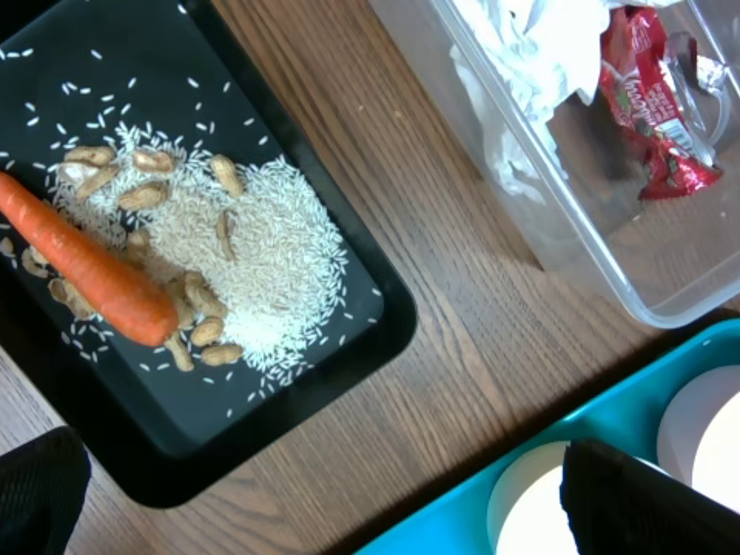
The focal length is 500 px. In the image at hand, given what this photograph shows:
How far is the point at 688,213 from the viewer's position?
1.086ft

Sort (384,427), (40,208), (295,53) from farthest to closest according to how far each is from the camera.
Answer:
1. (384,427)
2. (295,53)
3. (40,208)

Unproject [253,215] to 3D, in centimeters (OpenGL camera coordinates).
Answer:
(-6.7, 3.6, -28.4)

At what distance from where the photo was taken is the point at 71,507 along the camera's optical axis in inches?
3.38

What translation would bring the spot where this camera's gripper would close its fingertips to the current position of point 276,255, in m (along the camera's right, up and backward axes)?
(-0.046, 0.047, -0.194)

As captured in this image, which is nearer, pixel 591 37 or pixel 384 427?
pixel 591 37

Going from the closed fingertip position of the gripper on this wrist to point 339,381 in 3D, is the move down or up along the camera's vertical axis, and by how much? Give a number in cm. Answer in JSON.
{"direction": "down", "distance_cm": 2.6}

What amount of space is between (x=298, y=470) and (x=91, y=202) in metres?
0.204

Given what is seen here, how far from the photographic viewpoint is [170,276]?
0.913 feet

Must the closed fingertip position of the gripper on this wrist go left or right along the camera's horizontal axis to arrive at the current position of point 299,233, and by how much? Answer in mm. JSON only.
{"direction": "left", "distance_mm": 32}

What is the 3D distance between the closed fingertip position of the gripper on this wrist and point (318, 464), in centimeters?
23.8

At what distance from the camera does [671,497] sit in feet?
0.239

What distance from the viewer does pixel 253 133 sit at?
28.0 centimetres

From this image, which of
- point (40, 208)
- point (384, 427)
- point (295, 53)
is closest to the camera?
point (40, 208)

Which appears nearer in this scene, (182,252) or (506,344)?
(182,252)

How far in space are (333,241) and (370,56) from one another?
10.8cm

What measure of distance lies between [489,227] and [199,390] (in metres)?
0.202

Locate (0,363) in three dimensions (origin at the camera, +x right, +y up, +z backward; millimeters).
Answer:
(-220, -51, -278)

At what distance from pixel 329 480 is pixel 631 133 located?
0.265 metres

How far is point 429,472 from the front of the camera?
1.074 feet

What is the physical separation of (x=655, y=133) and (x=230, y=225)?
0.227m

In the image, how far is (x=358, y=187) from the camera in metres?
0.297

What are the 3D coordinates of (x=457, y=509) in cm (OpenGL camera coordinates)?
(5.6, -15.1, -33.0)

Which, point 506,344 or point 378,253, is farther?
point 506,344

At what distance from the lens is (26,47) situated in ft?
0.843

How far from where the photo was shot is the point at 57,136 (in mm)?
264

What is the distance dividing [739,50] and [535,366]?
22.3 cm
